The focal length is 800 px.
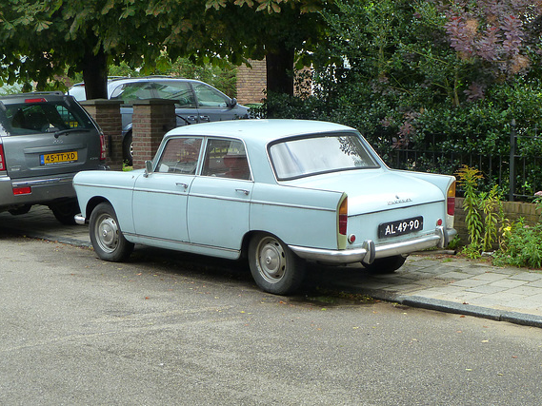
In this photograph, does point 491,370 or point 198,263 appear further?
point 198,263

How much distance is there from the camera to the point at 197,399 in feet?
15.5

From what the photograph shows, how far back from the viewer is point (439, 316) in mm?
6751

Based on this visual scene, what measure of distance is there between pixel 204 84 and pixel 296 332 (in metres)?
14.0

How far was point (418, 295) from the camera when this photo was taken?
285 inches

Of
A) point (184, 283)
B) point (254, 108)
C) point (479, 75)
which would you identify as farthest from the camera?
point (254, 108)

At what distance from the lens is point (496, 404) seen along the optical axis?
462 cm

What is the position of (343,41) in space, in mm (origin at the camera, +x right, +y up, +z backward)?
(970, 2171, -10762)

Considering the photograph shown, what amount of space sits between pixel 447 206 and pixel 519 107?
2.06 metres

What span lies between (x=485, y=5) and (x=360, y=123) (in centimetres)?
211

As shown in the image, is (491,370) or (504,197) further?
(504,197)

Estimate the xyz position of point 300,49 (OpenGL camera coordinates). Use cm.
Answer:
(44, 231, -1208)

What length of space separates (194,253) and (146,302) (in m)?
1.67

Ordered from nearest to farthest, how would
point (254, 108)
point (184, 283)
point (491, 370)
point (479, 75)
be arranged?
point (491, 370)
point (184, 283)
point (479, 75)
point (254, 108)

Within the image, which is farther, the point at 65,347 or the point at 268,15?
the point at 268,15

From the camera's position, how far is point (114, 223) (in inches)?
359

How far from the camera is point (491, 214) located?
9.04 m

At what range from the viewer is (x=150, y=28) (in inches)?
460

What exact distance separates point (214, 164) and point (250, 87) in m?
21.9

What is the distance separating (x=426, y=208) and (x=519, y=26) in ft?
10.2

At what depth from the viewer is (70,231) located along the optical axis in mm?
11585

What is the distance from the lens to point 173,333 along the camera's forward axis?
6.18 meters

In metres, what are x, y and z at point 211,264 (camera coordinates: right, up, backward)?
(-0.67, -0.70, -9.04)
